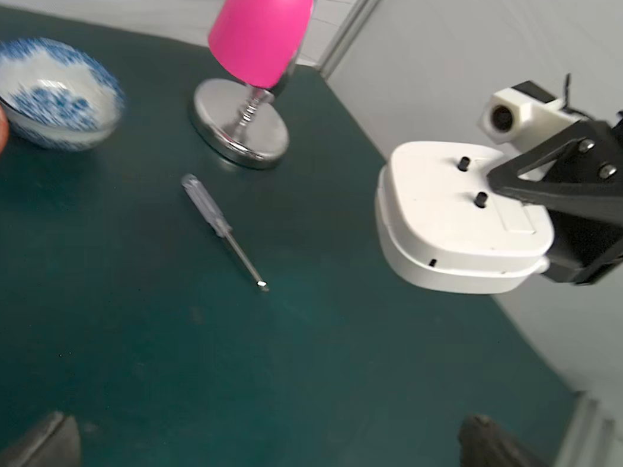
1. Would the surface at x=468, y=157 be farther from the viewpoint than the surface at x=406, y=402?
No.
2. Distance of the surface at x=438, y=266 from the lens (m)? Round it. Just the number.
0.23
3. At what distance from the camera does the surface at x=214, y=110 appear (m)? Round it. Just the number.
0.49
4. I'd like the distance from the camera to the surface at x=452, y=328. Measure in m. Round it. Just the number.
0.56
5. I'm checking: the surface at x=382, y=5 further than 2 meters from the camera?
No.
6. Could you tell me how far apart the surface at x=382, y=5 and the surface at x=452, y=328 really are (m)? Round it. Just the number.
0.59
